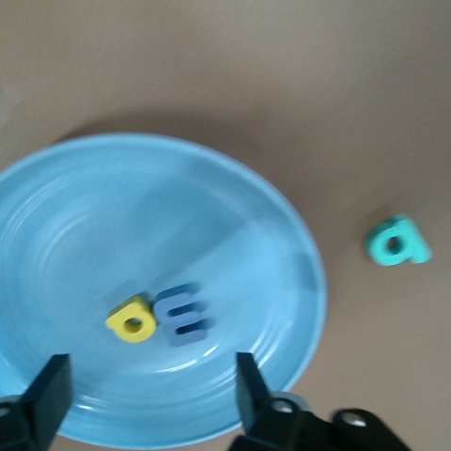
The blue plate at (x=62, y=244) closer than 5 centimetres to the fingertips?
no
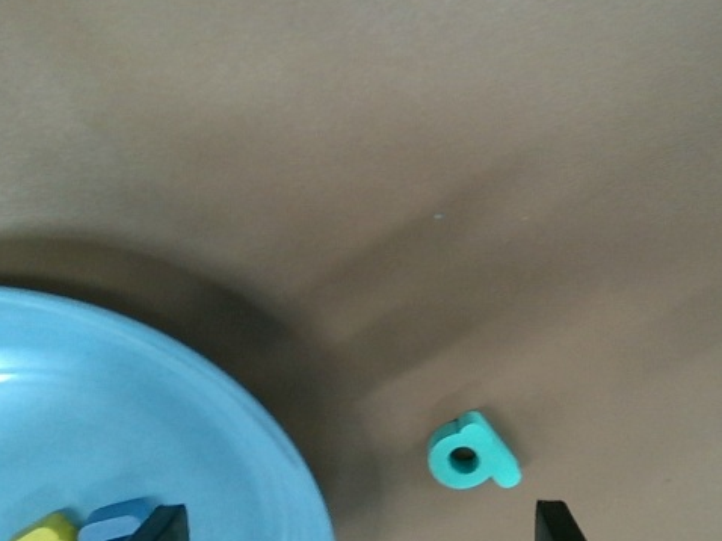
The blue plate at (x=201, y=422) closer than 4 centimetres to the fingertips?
no
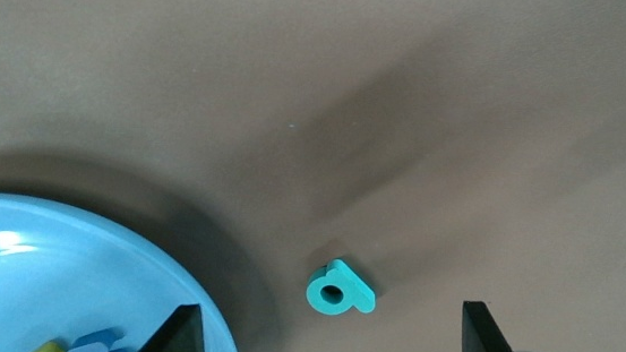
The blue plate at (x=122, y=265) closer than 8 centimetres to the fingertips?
no
